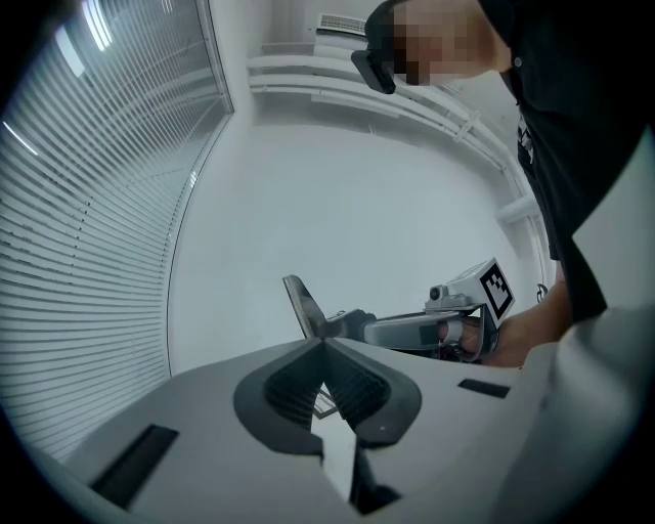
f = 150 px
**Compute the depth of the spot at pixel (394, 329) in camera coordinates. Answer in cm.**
It's about 13.7 centimetres away.

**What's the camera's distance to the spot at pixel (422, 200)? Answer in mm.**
Looks like 1091 millimetres.

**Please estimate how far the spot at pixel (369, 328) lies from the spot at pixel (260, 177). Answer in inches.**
~43.4 inches

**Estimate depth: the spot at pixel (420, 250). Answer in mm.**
The spot at pixel (420, 250) sits about 974 millimetres away.

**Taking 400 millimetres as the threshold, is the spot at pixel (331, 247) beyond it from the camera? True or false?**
true

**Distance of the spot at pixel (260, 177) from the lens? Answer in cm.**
It's 91.0 centimetres away.

